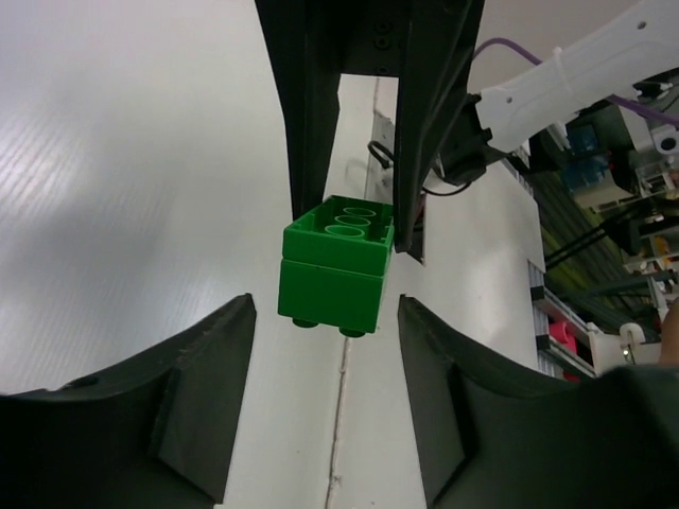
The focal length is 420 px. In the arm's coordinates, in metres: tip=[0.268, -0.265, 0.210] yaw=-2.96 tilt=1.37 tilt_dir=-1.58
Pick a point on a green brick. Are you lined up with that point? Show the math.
Green brick: pixel (333, 267)
Spot straight below the gripper: (324, 306)
Gap right in the image ≈ -0.016 m, after correcting for the viewing angle (in raw pixels, the point is right of the landing spot)
Gap up in the image ≈ 0.003 m
Image right, in the arm's axes = (cos(yaw), sin(yaw)) = (cos(-2.96), sin(-2.96)) = (-0.984, -0.181)
Image up, in the arm's axes = (-sin(yaw), cos(yaw)) = (0.181, -0.984)
Move = gap right × image right + gap up × image up = -0.016 × (-0.984, -0.181) + 0.003 × (0.181, -0.984) = (0.016, 0.000) m
Goal = tip + move = (0.268, -0.265) + (0.016, 0.000) = (0.284, -0.265) m
Length of the move = √(0.016² + 0.000²) = 0.016 m
Lined up (within 0.02 m)? 0.016 < 0.02, so yes
